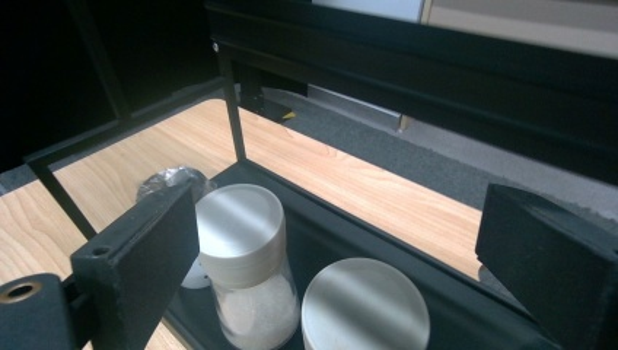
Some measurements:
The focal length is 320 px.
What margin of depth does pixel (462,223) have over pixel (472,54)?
The extra depth of pixel (462,223) over pixel (472,54) is 18.0 centimetres.
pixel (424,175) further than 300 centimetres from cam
No
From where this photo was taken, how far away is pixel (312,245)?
In camera coordinates, pixel (312,245) has a depth of 33.6 centimetres.
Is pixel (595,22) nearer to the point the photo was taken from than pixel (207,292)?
No
